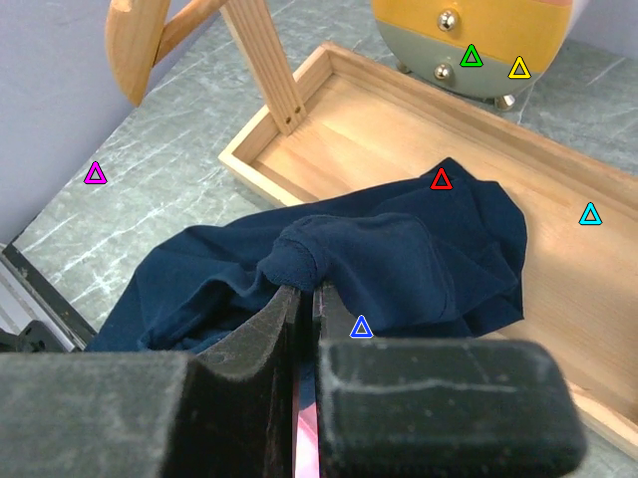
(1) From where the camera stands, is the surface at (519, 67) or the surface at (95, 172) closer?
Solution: the surface at (519, 67)
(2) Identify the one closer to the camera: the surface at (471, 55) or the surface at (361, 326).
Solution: the surface at (361, 326)
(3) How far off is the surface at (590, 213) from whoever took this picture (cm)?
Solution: 44.1 centimetres
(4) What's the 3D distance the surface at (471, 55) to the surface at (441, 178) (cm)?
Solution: 15.0 centimetres
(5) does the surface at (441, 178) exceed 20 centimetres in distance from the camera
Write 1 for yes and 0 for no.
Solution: 1
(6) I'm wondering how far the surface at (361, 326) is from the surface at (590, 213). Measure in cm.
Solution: 45.6 centimetres
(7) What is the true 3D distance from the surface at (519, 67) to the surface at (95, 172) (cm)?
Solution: 63.7 centimetres
